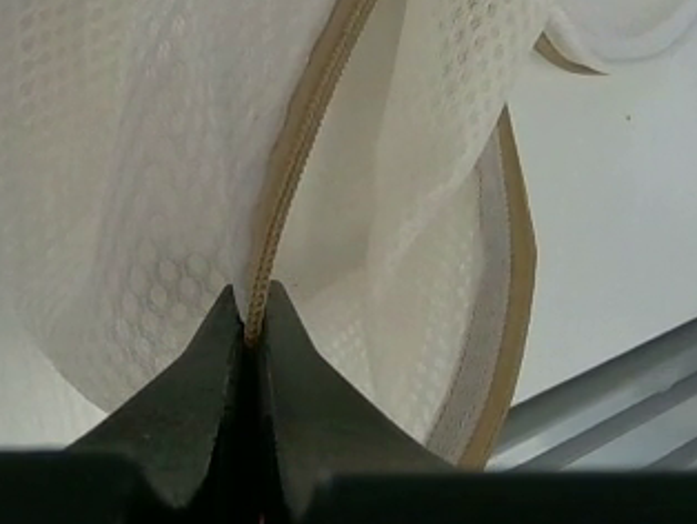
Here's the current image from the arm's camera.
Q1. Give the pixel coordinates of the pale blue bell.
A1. This image doesn't seem to have a pale blue bell in it.

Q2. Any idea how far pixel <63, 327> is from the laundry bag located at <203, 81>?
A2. 6.3 cm

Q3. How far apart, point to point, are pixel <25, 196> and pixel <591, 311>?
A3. 23.0 cm

